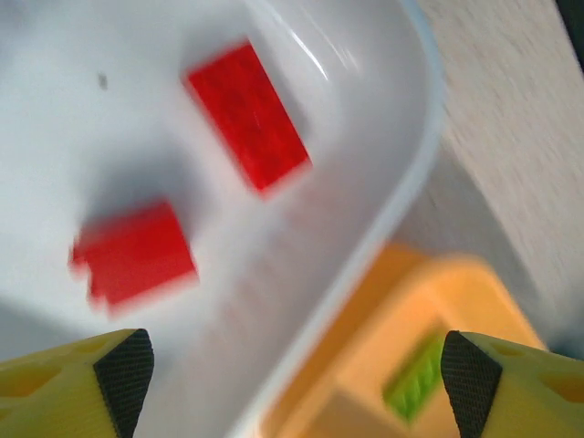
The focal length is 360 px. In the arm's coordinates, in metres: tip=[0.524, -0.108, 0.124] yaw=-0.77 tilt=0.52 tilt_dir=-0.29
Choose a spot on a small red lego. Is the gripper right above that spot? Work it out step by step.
Small red lego: at (235, 91)
Going straight down, the gripper lands at: (206, 241)
Gap right in the picture ≈ 0.012 m
Gap up in the picture ≈ 0.073 m
Picture right, in the arm's axes = (cos(yaw), sin(yaw)) = (cos(-0.77), sin(-0.77)) = (0.718, -0.696)
Picture up, in the arm's axes = (-sin(yaw), cos(yaw)) = (0.696, 0.718)
Move = gap right × picture right + gap up × picture up = 0.012 × (0.718, -0.696) + 0.073 × (0.696, 0.718) = (0.059, 0.044) m
Target = tip + move = (0.524, -0.108) + (0.059, 0.044) = (0.583, -0.064) m
Length of the move = √(0.059² + 0.044²) = 0.074 m
Lined up (within 0.02 m)? 0.074 ≥ 0.02, so no
